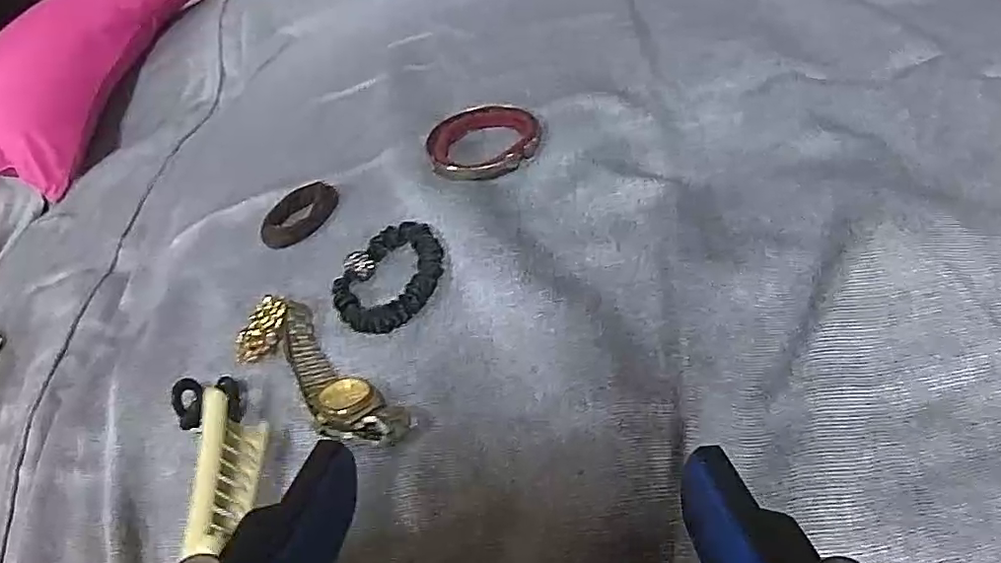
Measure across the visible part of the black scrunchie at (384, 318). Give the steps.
Actual size ≈ 5.5 cm
Edges: (342, 319), (438, 240)
Apparent size = sqrt((438 - 342)^2 + (319 - 240)^2) = 124 px
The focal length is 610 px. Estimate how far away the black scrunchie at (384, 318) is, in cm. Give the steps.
Distance = focal length * actual size / apparent size = 610 * 5.5 / 124 = 27.1 cm
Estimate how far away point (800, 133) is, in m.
0.26
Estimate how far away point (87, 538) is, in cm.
23.4
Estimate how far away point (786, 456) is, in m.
0.16
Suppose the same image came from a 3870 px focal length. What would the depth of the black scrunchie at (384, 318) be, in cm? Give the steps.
Distance = focal length * actual size / apparent size = 3870 * 5.5 / 124 = 171.7 cm
